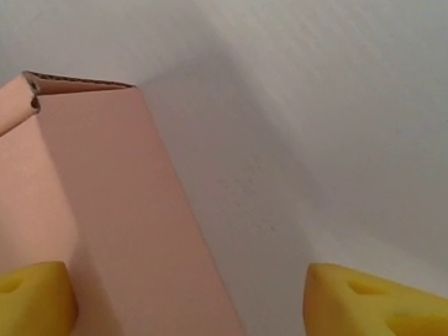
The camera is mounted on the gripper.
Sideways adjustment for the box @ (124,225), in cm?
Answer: left 1.4 centimetres
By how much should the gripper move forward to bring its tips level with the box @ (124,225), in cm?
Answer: 0.7 centimetres
